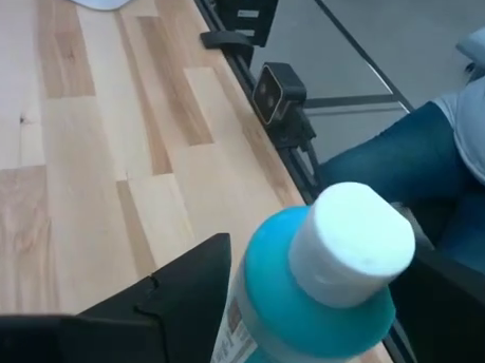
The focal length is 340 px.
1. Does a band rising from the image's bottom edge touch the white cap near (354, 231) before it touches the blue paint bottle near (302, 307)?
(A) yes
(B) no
B
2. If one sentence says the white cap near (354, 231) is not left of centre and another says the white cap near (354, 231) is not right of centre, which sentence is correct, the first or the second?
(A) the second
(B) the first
B
